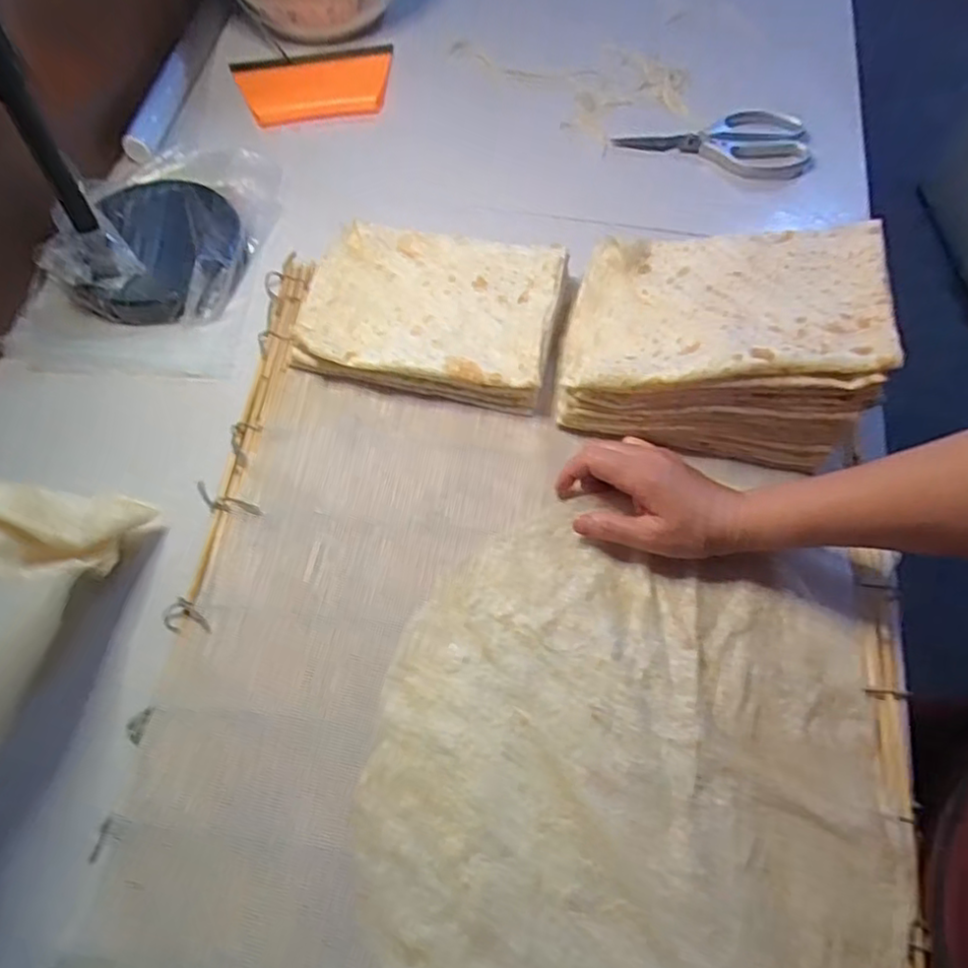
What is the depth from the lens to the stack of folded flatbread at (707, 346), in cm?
52.8
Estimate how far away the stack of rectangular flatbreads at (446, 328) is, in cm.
58.4
